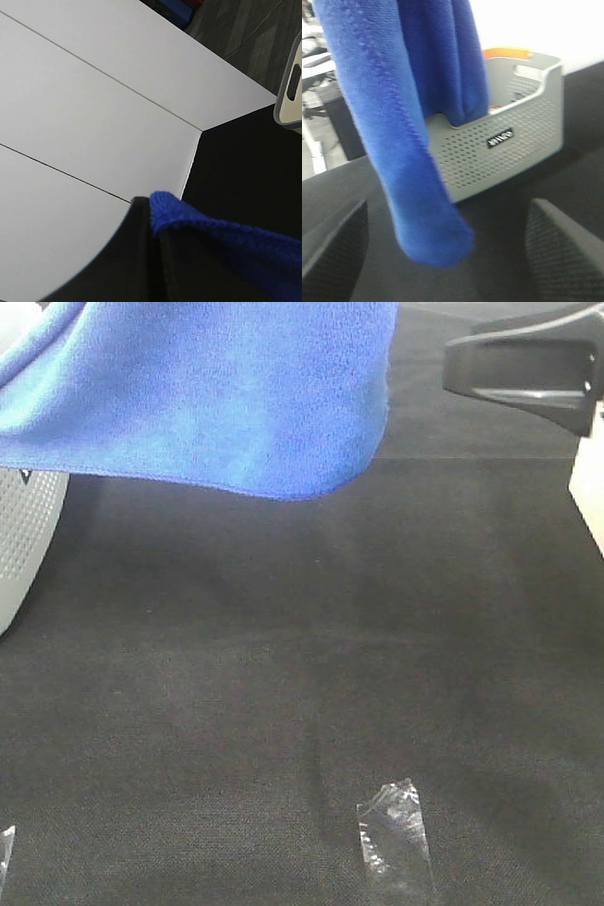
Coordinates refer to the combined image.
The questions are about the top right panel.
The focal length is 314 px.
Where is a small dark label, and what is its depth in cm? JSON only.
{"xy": [500, 138], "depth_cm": 49.4}
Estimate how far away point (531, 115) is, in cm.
50.5
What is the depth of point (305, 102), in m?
2.563
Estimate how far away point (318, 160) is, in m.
2.036
